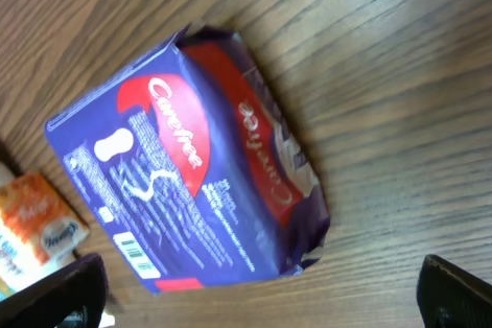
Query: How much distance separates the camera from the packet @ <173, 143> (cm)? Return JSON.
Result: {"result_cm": 13.3}
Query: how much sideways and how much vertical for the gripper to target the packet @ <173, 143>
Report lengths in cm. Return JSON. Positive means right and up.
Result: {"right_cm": -3.4, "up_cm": 1.8}
